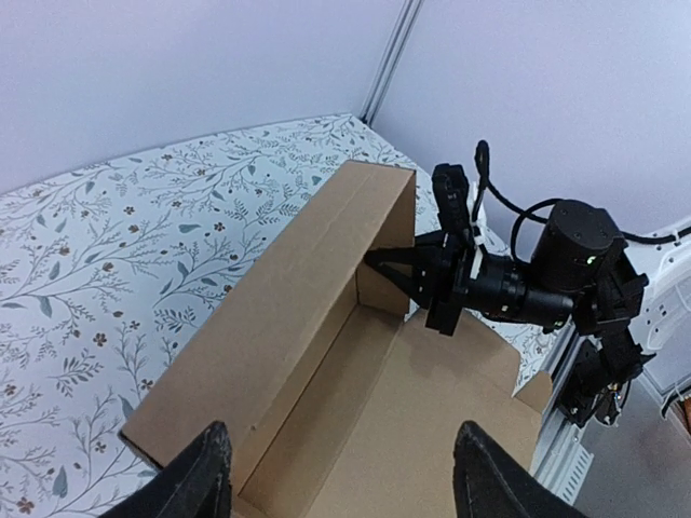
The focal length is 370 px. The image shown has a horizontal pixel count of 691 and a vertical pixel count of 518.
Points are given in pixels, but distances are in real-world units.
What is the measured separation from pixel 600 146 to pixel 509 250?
28.9 centimetres

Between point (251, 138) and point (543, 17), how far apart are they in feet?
2.095

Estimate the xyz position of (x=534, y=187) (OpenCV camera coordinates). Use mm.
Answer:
(408, -141, 697)

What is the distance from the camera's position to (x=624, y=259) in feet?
0.986

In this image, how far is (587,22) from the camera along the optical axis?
19.13 inches

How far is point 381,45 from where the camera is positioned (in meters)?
0.787

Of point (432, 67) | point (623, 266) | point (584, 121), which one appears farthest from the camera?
point (432, 67)

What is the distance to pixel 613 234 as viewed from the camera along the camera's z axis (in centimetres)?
25.1

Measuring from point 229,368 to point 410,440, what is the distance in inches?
9.36

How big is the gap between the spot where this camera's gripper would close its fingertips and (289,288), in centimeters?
11.3

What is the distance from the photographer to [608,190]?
58.2 cm

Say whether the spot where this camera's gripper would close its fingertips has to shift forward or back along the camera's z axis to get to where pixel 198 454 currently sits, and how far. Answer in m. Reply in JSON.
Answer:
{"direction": "back", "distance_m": 0.020}

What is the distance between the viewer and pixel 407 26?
2.476 ft

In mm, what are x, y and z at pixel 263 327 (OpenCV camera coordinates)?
(-39, 37, 178)

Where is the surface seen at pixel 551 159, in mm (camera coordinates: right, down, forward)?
(426, -193, 651)

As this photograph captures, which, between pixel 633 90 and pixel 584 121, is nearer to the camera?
pixel 633 90

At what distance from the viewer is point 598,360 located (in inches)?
18.99

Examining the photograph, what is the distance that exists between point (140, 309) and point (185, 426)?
30.7cm

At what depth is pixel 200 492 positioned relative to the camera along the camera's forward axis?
0.068 meters

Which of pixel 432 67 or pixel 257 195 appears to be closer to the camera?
pixel 257 195

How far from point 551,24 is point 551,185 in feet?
1.087

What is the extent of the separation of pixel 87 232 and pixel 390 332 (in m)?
0.428

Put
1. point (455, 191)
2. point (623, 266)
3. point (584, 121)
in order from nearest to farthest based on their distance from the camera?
point (455, 191), point (623, 266), point (584, 121)

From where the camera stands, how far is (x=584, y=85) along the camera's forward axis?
0.545 meters

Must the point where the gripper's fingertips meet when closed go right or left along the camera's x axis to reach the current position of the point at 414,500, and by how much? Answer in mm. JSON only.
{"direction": "right", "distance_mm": 66}

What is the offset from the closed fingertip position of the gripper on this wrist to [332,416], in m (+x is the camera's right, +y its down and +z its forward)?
(-0.010, 0.100, 0.232)

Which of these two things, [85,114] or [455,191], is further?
[85,114]
